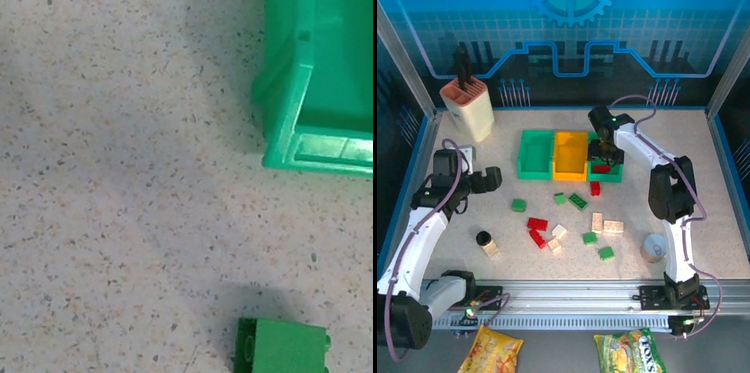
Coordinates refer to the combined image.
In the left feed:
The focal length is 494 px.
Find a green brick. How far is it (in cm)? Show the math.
Position in the image: (282, 354)
Edges: (236, 348), (324, 358)
Span in the image = sqrt((324 - 236)^2 + (358 - 348)^2) = 89 px
Actual span ≈ 4.8 cm
Depth = focal length * actual span / span in the image = 494 * 4.8 / 89 = 26.6 cm
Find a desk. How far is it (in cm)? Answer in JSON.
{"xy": [33, 167], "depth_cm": 28.5}
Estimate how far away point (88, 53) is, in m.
0.314
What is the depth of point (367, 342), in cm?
29.1
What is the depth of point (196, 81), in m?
0.323
